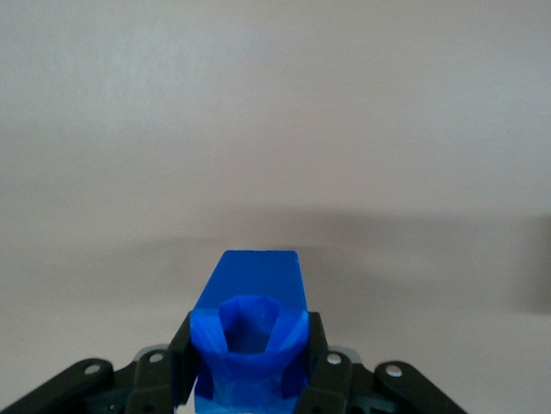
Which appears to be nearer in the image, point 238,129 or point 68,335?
point 238,129

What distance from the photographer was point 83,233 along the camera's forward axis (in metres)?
0.276

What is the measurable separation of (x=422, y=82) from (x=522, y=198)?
0.139 metres

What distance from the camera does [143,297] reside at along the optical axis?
290 millimetres

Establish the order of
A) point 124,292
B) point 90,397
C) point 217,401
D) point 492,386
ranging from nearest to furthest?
1. point 90,397
2. point 217,401
3. point 124,292
4. point 492,386

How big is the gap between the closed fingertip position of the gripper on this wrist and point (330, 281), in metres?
0.153

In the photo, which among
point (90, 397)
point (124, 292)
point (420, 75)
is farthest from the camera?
point (124, 292)

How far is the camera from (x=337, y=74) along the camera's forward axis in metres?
0.264

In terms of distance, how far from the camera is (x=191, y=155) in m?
0.269

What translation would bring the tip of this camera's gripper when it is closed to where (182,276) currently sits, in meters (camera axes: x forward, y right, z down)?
(0.133, -0.074, 0.007)

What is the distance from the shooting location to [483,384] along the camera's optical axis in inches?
12.89

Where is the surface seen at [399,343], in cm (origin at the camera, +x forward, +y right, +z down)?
(31.3, 11.4, 12.9)

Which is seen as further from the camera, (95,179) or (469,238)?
(469,238)

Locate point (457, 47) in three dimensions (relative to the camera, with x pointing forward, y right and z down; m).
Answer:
(0.265, 0.143, -0.129)

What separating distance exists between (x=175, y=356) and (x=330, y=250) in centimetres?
19.7

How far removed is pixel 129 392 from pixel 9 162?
0.257 m

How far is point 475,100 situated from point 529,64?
5.2 cm

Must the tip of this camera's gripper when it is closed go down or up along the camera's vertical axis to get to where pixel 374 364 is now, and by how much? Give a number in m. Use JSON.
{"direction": "down", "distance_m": 0.097}

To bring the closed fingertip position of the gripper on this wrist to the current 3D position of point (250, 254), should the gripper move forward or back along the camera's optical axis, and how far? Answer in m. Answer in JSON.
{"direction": "forward", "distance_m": 0.039}

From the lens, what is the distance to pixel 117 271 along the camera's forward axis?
0.932 ft

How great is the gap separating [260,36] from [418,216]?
19.9 cm

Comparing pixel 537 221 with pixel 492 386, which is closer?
pixel 537 221

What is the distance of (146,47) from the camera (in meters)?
0.252

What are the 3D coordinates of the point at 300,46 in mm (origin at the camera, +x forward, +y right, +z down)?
(258, 17, -126)

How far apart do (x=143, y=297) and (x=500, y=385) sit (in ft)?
1.172

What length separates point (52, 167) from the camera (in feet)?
0.868

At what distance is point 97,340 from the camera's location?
0.968ft
